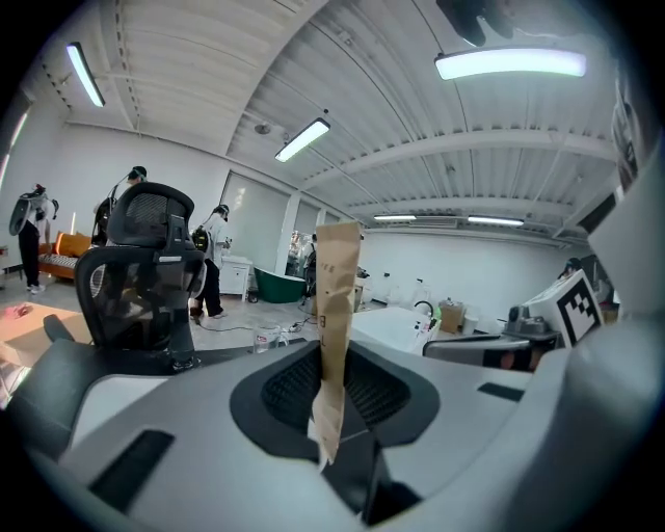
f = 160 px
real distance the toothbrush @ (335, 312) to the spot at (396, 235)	205 in
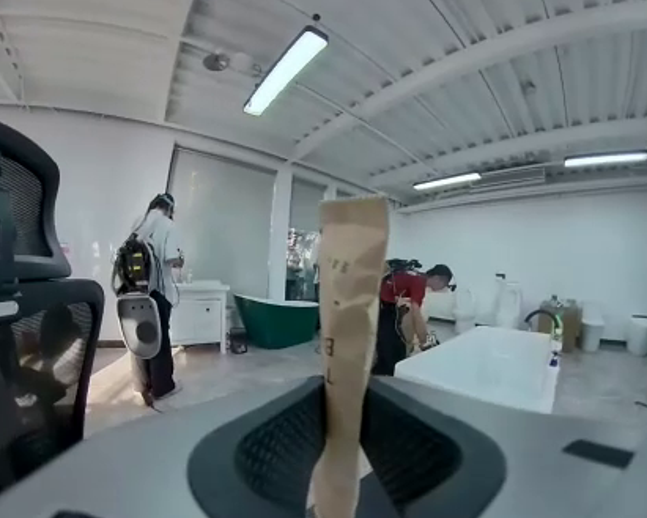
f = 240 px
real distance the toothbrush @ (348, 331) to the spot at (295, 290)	155 in
